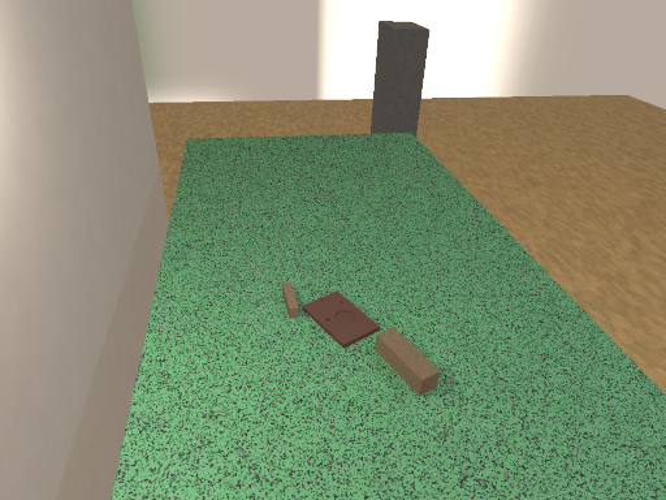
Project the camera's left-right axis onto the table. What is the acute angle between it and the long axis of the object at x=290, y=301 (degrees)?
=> ~75°
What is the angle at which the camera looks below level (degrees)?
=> ~32°
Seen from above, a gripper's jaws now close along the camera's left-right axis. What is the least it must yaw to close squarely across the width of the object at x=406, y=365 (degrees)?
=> ~33°
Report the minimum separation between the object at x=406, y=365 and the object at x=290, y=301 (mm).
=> ~177 millimeters
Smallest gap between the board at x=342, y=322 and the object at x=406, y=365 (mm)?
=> ~37 millimeters
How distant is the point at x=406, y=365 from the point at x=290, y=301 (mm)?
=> ~285 millimeters
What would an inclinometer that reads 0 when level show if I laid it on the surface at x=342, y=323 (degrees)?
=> ~5°
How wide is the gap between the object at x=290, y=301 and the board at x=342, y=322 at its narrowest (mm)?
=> ~13 millimeters
